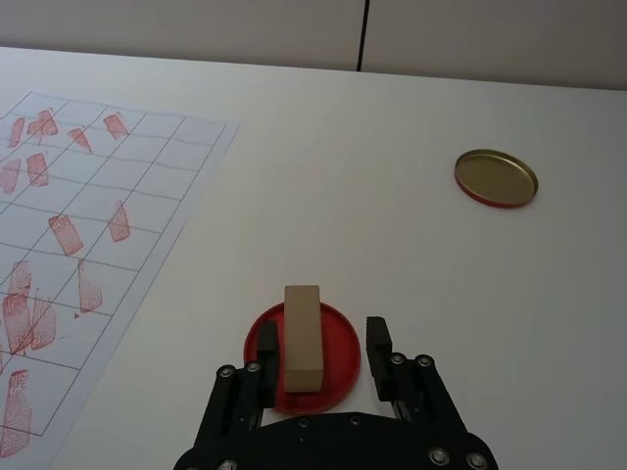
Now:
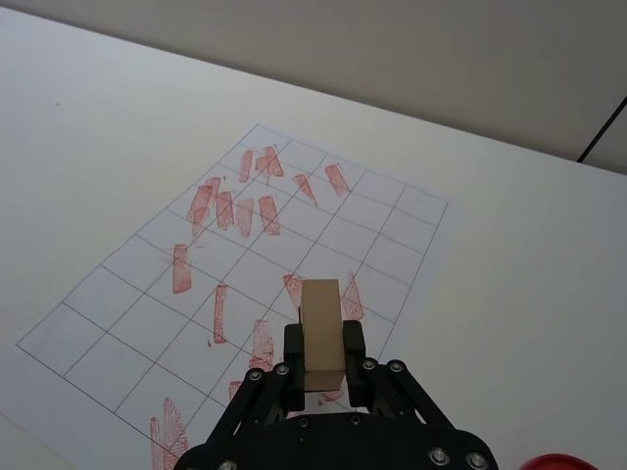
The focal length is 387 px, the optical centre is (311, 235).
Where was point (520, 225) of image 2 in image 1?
[293, 130]
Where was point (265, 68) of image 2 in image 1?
[42, 40]
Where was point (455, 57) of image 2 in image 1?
out of view
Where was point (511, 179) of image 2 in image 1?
[288, 94]
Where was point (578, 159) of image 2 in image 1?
[356, 68]
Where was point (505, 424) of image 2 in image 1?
[263, 292]
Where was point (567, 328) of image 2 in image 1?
[330, 203]
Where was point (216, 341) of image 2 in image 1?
out of view
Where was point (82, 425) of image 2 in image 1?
out of view
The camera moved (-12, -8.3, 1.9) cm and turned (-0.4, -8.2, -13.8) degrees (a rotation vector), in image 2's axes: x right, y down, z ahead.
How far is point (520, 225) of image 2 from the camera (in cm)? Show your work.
Match in image 1: (293, 130)
Lens distortion: small
With the camera's turn undone = (293, 130) rotated by (0.4, 8.2, 13.8) degrees = (374, 132)
Disparity in x = 374 - 520 = -146 px
Pixels from centre = 374 - 311 = 63 px
Depth = (focal length * move right - pixels from centre * move ahead) / disparity = (387 * (-12) - 63 * 1.9) / (-146) = (-4644 - 119.7) / (-146) = -4763.7 / (-146) = 32.6 cm
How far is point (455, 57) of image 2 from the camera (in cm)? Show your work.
Match in image 1: out of view, so can't triangulate
Depth ~ 35.0 cm
